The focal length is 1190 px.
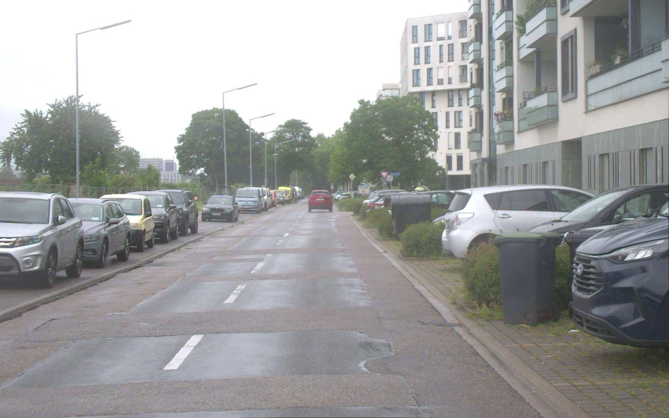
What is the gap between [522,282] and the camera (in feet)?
44.9

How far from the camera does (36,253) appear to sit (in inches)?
773

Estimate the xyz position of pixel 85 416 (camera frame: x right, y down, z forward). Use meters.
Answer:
(-1.78, 1.51, 8.61)

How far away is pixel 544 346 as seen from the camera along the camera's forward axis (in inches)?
485

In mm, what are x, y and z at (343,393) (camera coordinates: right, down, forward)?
(82, 1424, 9085)

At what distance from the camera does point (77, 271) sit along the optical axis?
74.1ft

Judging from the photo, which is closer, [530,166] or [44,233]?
[44,233]

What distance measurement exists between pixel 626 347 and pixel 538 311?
395 centimetres

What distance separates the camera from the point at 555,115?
4959 cm

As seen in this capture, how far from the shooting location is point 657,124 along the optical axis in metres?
36.0

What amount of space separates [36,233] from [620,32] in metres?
34.3

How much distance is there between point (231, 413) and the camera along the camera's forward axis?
27.7 feet

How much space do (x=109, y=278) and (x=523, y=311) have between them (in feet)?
38.2

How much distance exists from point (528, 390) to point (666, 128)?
26.8 meters

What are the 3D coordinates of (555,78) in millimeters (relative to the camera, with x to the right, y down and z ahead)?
(11175, -6300, 59861)

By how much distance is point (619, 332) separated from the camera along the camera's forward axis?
32.0ft

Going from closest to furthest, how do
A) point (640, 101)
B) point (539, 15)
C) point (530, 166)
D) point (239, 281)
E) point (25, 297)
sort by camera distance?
point (25, 297), point (239, 281), point (640, 101), point (539, 15), point (530, 166)

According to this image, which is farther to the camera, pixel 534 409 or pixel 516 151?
pixel 516 151

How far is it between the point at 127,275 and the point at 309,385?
15.8 metres

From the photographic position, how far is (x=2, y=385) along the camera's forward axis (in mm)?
10323

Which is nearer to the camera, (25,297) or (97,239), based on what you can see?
(25,297)

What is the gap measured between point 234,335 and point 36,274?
7.65 m

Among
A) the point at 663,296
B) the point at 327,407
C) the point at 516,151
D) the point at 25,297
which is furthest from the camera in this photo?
the point at 516,151
